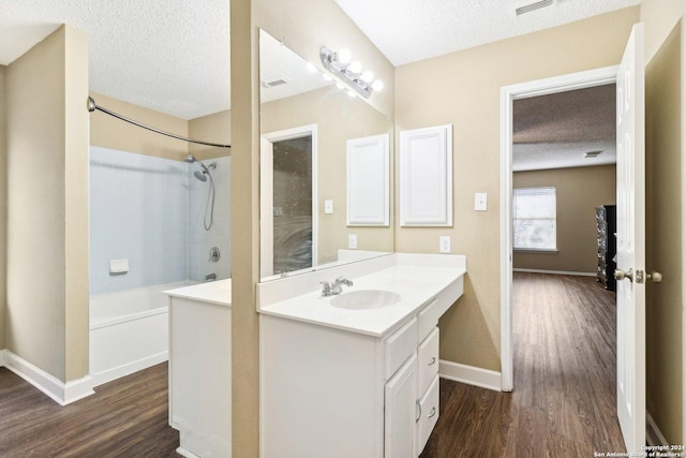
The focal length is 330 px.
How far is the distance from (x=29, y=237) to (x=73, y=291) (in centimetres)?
73

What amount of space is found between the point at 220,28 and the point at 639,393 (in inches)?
115

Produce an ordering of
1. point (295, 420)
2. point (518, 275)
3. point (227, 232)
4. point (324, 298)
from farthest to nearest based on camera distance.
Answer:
point (518, 275) → point (227, 232) → point (324, 298) → point (295, 420)

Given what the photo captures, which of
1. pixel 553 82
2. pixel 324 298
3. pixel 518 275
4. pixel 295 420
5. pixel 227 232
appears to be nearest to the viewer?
pixel 295 420

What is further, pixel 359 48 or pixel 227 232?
pixel 227 232

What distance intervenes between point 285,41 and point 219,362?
1.55 meters

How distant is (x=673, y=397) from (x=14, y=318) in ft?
14.2

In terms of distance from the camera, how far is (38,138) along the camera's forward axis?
239cm

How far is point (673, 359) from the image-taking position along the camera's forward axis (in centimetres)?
151

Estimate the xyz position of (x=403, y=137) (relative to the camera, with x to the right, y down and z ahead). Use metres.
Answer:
(0.48, -0.72, 2.62)

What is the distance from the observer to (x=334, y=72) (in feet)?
6.40

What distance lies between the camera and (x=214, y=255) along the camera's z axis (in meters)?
3.64

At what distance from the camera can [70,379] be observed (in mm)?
2174

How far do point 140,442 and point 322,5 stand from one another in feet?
8.35

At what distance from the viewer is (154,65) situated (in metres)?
2.58

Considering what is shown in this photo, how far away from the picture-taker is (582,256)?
700 centimetres

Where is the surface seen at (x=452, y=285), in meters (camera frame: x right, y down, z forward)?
(0.69, 0.36, 2.09)

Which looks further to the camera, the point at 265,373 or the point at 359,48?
the point at 359,48

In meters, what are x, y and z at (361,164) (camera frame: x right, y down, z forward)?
(0.13, -0.46, 2.35)

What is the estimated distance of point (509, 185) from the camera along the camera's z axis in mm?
2252

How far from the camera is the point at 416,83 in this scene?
102 inches

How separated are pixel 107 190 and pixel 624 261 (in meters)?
4.02

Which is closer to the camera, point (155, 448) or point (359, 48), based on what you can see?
point (155, 448)
